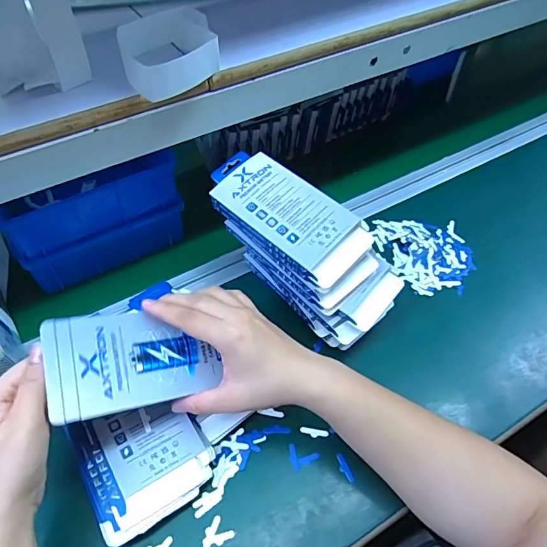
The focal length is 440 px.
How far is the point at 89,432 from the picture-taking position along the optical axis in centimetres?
38.4

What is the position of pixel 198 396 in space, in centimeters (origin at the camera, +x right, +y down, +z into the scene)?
(-6.3, 10.3, 36.5)

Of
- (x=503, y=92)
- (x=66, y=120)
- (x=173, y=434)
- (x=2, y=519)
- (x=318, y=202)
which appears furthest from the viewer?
(x=503, y=92)

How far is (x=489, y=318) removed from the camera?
1.709 feet

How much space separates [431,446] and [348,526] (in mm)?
102

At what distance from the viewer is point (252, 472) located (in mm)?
399

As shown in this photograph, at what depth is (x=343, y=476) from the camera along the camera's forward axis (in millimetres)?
401

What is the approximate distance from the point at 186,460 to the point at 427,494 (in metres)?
0.20

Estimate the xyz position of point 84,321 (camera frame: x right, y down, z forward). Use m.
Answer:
(-0.151, 0.039, 0.343)

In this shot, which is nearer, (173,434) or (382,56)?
(173,434)

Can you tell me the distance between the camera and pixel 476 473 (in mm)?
343

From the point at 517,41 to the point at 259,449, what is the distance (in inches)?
53.86

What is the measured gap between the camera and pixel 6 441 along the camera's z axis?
29.3 centimetres

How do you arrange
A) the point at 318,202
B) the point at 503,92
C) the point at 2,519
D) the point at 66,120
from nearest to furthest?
the point at 2,519 → the point at 66,120 → the point at 318,202 → the point at 503,92

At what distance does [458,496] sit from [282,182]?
0.31m

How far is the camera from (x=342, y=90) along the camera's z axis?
65.6cm

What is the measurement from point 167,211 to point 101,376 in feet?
0.82

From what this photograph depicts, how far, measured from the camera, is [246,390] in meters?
0.36

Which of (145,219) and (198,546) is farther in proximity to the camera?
(145,219)

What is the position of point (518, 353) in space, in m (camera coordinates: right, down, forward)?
(0.260, 0.086, 0.485)

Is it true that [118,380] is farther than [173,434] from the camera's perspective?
No

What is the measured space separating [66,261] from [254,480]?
0.31m

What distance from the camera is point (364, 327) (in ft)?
1.44
